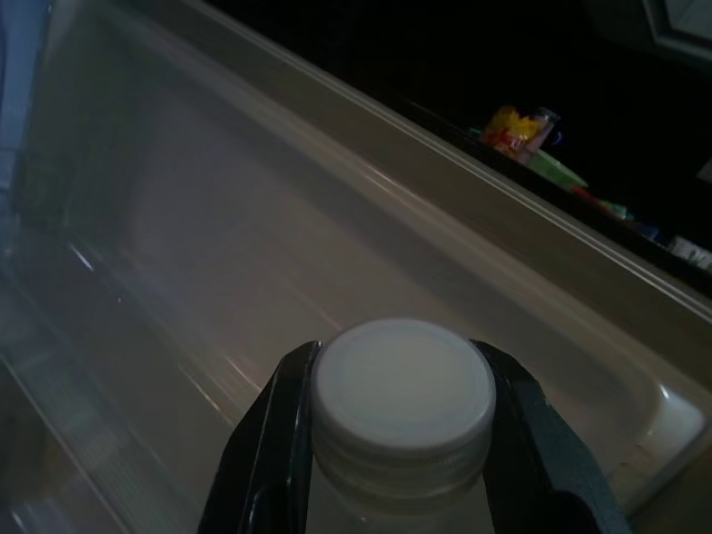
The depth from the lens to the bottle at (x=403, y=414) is 79 mm.
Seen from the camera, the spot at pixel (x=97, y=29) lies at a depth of 287 mm.
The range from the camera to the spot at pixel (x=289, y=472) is 68 mm.
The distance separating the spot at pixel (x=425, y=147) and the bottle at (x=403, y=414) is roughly 122 mm.
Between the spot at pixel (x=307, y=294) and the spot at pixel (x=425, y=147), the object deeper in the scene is the spot at pixel (x=307, y=294).
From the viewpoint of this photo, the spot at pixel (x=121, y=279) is 315 mm away.
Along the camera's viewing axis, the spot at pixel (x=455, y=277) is 180 mm out.
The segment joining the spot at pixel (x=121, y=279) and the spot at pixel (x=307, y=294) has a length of 156 mm.
